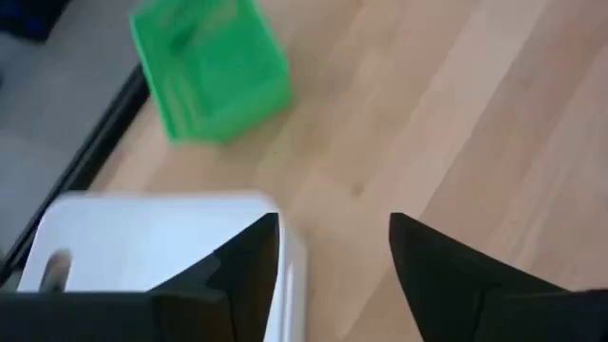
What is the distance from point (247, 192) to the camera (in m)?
0.284

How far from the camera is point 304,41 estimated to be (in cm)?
30.6

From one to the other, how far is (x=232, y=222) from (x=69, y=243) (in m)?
0.133

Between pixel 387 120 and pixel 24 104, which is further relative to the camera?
pixel 24 104

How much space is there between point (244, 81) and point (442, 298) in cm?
28.7

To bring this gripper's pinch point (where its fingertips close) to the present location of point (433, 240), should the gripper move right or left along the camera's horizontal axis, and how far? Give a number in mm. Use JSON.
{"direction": "right", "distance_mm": 23}

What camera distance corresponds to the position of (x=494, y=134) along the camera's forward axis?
0.241 m

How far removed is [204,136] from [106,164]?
153mm

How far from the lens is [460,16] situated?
0.270 m

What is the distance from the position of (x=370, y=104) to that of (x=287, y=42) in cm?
11.1

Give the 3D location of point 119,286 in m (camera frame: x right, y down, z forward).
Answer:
(-0.142, 0.085, 0.231)

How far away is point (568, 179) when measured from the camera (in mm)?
221

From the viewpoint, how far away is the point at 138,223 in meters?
0.225

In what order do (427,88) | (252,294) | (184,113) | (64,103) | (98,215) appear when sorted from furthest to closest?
(64,103)
(184,113)
(427,88)
(98,215)
(252,294)

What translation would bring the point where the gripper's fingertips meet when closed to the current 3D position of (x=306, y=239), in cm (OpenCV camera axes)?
(-1.0, 3.6, 15.1)

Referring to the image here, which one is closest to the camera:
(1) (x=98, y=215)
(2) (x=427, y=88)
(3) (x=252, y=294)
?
(3) (x=252, y=294)

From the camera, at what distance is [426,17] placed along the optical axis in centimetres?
27.8

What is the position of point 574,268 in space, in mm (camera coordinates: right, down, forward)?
(183, 64, 208)

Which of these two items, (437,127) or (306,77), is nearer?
(437,127)

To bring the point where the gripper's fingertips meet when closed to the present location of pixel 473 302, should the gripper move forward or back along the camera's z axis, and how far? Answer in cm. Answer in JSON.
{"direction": "back", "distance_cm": 4.9}

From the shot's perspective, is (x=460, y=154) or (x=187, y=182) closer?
(x=460, y=154)

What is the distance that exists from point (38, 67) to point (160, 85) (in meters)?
1.969

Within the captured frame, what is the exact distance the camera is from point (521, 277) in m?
0.061

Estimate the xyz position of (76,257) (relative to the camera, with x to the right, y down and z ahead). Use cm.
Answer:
(-17.4, 6.3, 23.1)

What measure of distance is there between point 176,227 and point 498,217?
23.5cm

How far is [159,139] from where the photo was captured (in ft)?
1.066

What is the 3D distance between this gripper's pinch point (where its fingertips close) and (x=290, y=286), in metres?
0.087
